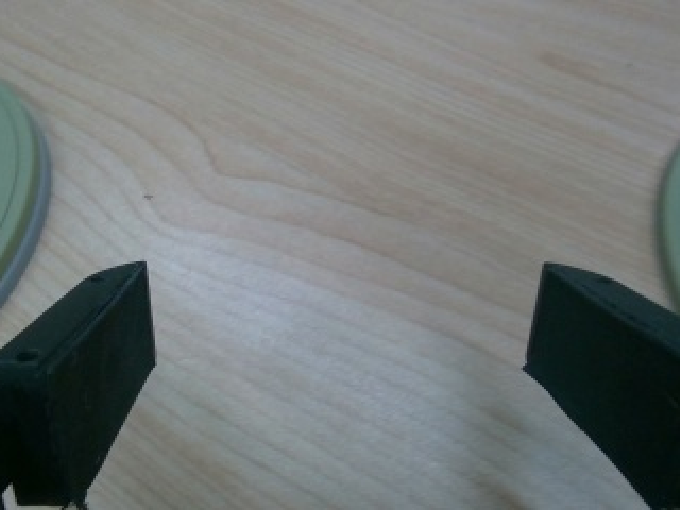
more remote of the spot at pixel column 385, row 234 and the spot at pixel column 353, row 122: the spot at pixel column 353, row 122
the spot at pixel column 111, row 126 depth estimate: 166 millimetres
distance from the spot at pixel column 353, row 122 to the spot at pixel column 385, row 234: 47 millimetres
depth at the spot at pixel column 647, row 347: 70 millimetres
estimated depth of the spot at pixel column 453, row 406: 118 millimetres
the spot at pixel column 398, row 370 observed depth: 122 millimetres
estimated 3D distance, the spot at pixel column 647, row 347 to the spot at pixel column 111, row 126: 173 millimetres
